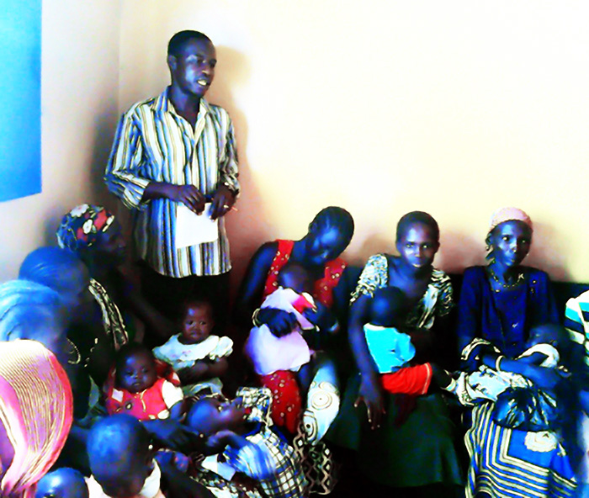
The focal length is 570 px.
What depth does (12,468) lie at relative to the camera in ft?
3.48

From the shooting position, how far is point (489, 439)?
6.23 feet

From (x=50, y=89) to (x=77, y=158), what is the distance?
31cm

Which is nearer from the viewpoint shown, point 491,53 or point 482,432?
point 482,432

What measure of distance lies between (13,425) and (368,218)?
1761 millimetres

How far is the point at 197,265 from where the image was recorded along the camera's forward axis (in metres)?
2.25

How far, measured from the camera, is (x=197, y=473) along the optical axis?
1.62 m

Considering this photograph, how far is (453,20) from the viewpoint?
235 centimetres

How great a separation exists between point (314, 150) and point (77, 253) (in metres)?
1.11

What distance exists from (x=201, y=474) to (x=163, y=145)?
1.19m

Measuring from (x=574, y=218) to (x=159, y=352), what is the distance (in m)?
1.79

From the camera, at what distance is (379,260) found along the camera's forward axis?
2223 millimetres

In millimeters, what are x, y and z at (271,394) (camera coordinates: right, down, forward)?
(-80, 504, 1988)

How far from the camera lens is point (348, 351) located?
2.12 meters

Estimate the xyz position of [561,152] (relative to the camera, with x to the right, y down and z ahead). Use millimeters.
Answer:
(1123, -405, 2408)

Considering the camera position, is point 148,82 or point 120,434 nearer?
point 120,434

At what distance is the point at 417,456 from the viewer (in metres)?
1.87

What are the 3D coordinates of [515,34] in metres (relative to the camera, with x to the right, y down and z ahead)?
(0.90, -0.88, 2.35)

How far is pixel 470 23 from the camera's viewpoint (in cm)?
235

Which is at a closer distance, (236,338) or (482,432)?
(482,432)

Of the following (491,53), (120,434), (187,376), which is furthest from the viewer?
(491,53)

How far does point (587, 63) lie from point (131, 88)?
190 cm

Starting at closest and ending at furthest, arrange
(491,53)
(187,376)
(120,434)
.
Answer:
(120,434), (187,376), (491,53)
